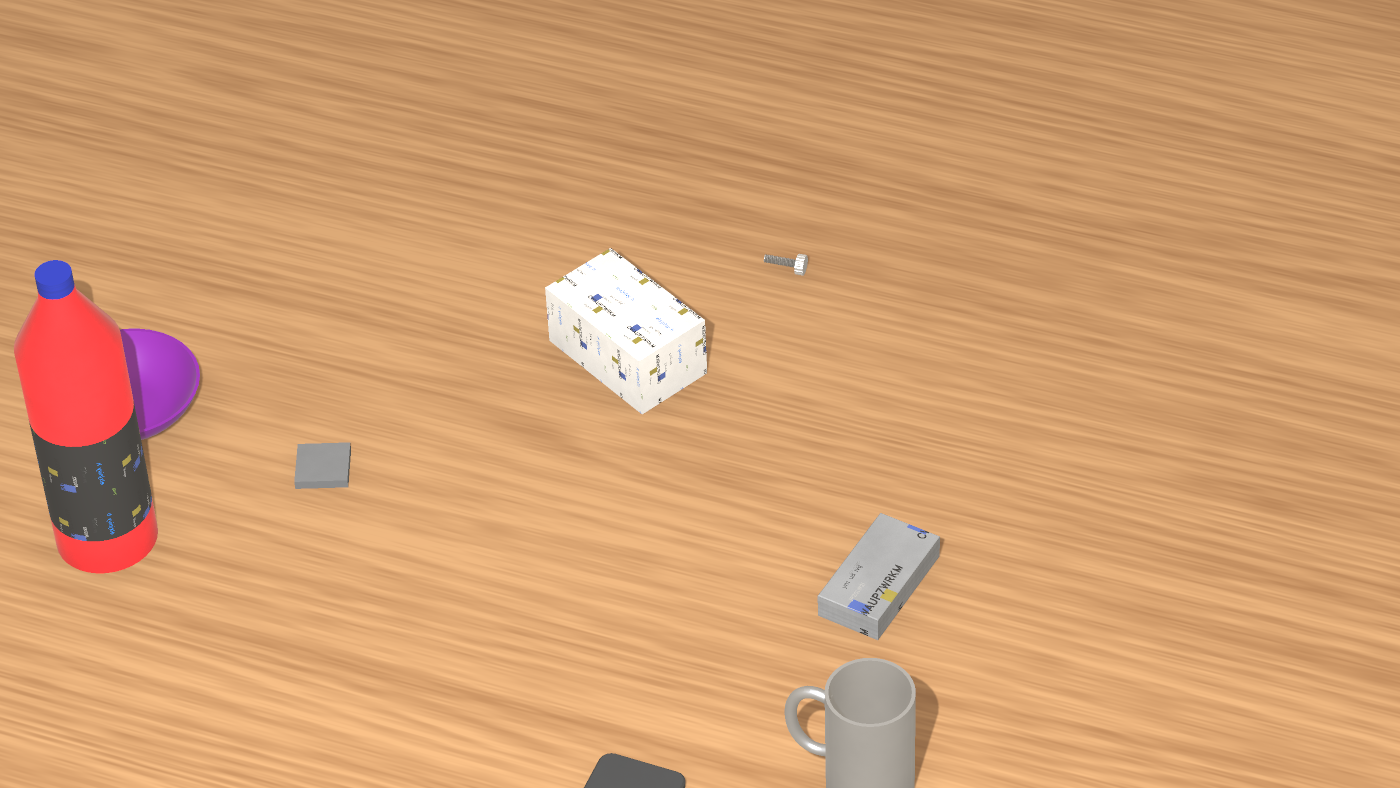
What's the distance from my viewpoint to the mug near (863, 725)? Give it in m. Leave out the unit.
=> 3.00
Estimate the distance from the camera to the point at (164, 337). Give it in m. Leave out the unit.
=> 3.45
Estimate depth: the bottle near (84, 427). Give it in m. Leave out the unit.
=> 3.17
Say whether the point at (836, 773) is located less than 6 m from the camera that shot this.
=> Yes.
